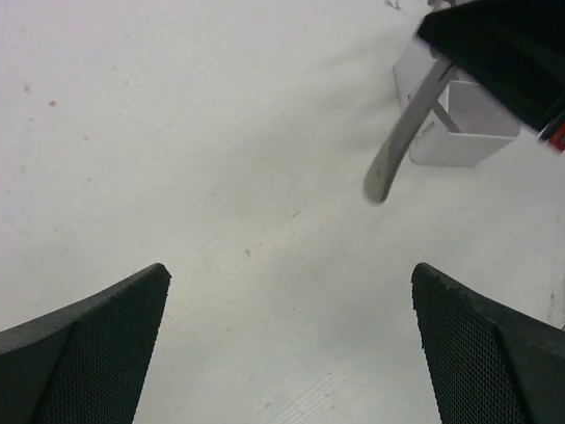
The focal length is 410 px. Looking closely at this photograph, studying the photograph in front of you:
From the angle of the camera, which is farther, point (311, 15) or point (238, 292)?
point (311, 15)

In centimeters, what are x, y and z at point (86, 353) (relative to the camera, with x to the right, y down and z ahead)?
(-4.7, 3.4, 9.8)

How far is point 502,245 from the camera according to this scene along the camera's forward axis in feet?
1.470

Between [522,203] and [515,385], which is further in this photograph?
[522,203]

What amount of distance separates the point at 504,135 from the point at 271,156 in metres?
0.248

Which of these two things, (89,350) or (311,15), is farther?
(311,15)

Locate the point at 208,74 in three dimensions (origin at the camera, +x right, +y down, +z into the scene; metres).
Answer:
(-0.079, -0.147, 0.443)

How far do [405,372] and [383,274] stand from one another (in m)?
0.096

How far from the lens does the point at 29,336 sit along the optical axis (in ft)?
0.288

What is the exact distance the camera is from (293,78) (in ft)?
1.528

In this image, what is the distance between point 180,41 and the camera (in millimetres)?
450

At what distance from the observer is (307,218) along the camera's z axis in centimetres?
40.9

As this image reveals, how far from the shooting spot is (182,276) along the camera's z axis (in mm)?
364

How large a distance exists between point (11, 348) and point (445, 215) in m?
0.435

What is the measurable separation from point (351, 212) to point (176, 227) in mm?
176

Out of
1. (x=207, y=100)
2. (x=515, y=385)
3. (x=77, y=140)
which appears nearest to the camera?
(x=515, y=385)

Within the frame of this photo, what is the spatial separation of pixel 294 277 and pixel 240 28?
293mm

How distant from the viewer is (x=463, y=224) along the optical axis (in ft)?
1.464

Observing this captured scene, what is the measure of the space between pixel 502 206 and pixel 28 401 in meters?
0.500

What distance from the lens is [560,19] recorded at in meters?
0.154

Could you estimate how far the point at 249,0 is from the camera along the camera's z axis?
0.492 m

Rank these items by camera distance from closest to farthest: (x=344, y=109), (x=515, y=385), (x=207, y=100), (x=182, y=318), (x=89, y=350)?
(x=515, y=385) → (x=89, y=350) → (x=182, y=318) → (x=207, y=100) → (x=344, y=109)

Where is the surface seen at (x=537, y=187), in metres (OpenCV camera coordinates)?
(0.322, -0.031, 0.490)
